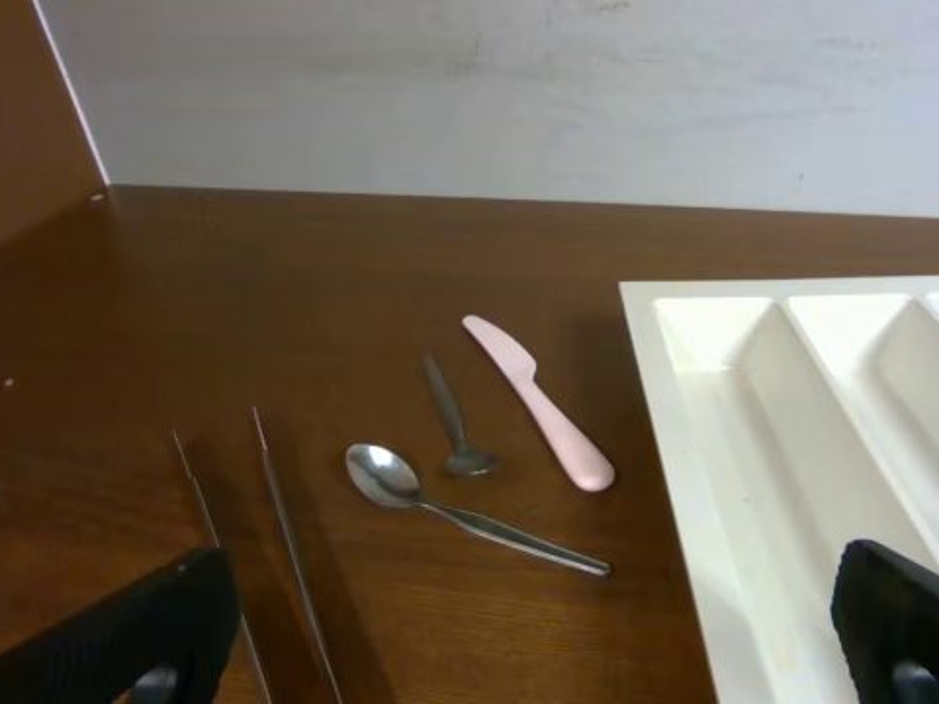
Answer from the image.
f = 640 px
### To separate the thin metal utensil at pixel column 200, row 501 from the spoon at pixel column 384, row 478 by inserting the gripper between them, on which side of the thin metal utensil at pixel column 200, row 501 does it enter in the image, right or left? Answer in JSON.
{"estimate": "right"}

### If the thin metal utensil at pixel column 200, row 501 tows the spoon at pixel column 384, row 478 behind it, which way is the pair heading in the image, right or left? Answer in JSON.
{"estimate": "left"}

